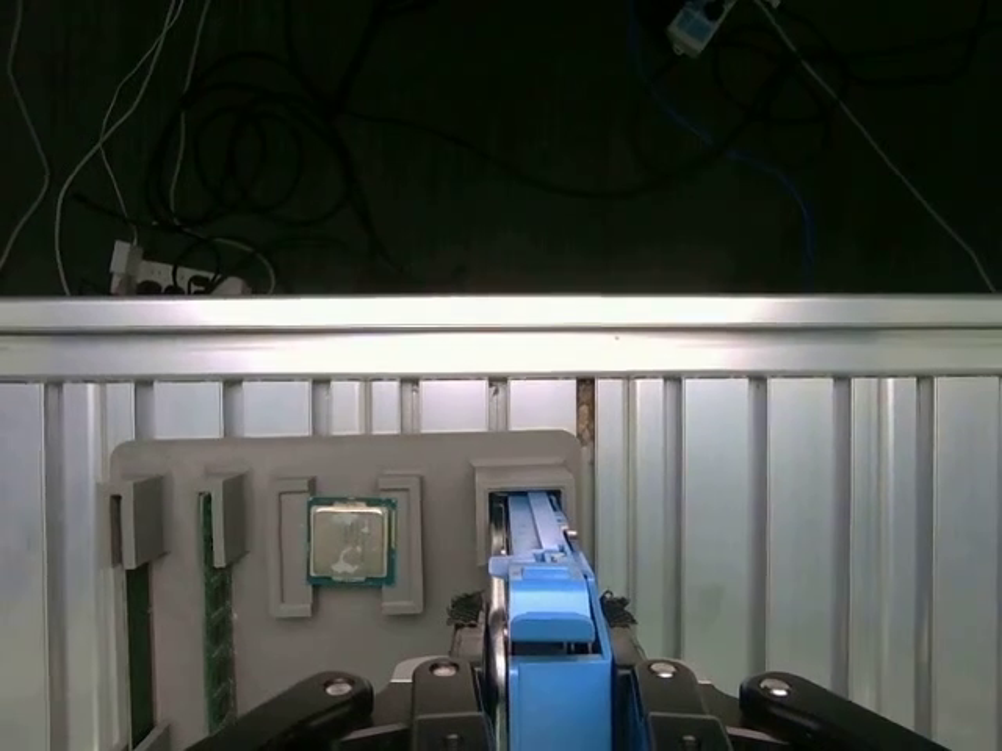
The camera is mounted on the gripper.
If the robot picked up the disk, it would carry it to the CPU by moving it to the left in the frame.
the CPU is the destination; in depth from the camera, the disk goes farther
